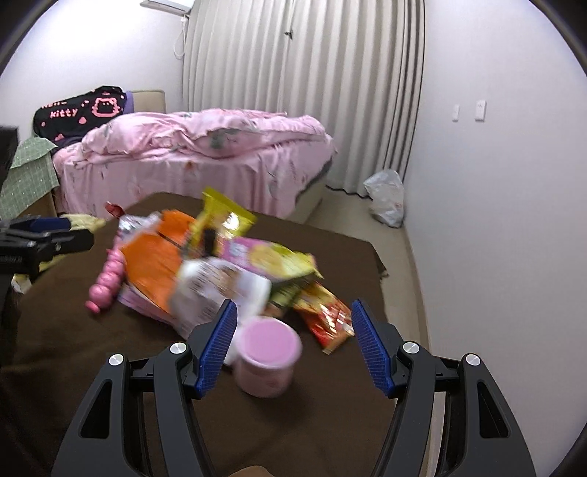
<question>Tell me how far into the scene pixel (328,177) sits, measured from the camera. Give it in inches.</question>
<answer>About 90.0 inches</answer>
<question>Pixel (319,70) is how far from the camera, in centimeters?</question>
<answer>About 174.4 centimeters</answer>
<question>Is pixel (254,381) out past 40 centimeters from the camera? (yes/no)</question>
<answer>No</answer>
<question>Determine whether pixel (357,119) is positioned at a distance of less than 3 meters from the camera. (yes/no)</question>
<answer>Yes</answer>
